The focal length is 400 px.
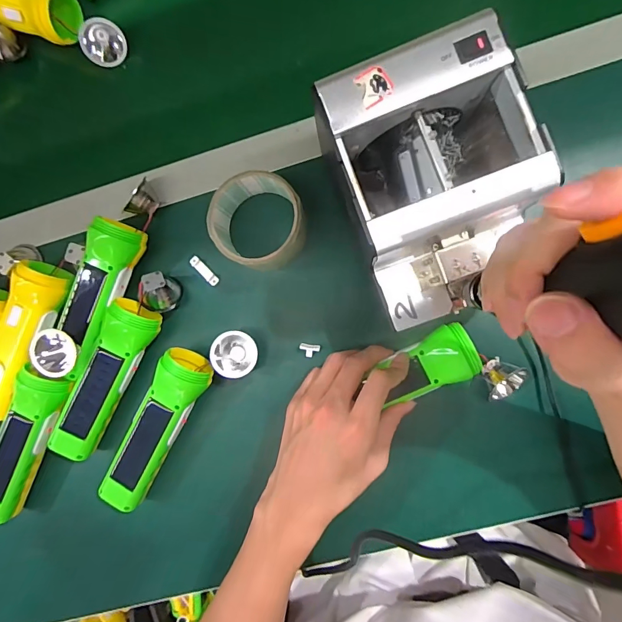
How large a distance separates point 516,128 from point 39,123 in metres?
0.58

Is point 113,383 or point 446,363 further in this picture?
point 113,383

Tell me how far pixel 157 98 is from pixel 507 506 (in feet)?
2.38

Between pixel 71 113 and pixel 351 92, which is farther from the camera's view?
pixel 71 113

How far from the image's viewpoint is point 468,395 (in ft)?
1.26

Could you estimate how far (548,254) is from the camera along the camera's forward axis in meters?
0.17

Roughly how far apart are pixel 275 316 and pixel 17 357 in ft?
0.85

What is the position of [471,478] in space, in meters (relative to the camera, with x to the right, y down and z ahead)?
(0.157, 0.165, 0.391)

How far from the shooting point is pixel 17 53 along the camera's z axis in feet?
1.46

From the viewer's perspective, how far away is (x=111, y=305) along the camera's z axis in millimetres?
388

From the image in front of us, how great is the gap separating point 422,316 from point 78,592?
46.8 centimetres

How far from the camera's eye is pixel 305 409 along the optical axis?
334 mm

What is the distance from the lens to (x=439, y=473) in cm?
39.4

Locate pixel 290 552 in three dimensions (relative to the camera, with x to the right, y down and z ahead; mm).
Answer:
(-17, 194, 319)

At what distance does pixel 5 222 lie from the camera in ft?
1.55

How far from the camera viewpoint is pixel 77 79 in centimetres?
52.7

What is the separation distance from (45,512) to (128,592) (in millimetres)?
126

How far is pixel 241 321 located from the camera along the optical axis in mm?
417

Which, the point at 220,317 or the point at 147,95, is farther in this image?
the point at 147,95

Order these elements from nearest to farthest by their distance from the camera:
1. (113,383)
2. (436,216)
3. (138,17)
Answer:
(436,216)
(113,383)
(138,17)

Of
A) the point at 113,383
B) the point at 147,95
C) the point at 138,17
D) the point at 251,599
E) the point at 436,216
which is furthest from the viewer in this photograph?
the point at 147,95

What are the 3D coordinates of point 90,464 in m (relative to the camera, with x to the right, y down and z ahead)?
(-0.232, 0.162, 0.419)

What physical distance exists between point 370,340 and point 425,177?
169mm
